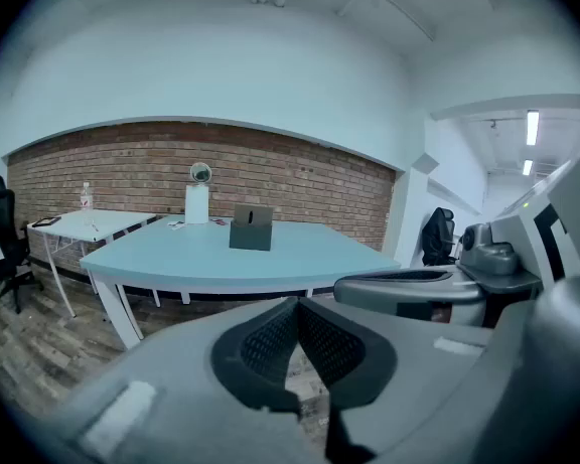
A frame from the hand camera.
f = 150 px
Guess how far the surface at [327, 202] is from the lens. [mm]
1242mm
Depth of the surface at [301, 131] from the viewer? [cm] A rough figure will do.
91cm
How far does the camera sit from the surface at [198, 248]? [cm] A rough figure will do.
50cm
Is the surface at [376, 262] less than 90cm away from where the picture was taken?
yep
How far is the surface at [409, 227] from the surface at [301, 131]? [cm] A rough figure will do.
145cm
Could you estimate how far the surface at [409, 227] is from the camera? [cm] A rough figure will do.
138cm
